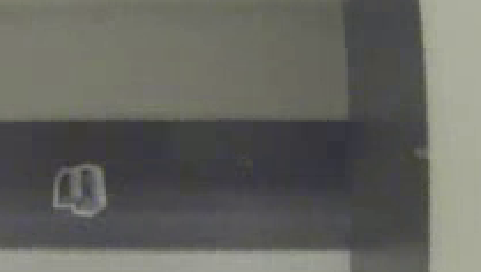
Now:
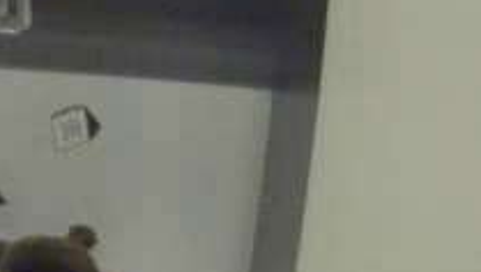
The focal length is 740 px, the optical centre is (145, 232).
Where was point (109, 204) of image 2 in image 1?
out of view
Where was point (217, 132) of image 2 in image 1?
out of view
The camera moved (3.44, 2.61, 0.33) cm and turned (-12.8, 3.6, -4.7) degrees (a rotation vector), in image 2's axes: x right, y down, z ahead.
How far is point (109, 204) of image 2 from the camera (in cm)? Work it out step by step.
Same point in image 1: out of view, so can't triangulate
Estimated depth: about 63.3 cm
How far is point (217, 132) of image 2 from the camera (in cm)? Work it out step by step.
Same point in image 1: out of view, so can't triangulate
Estimated depth: about 61.8 cm
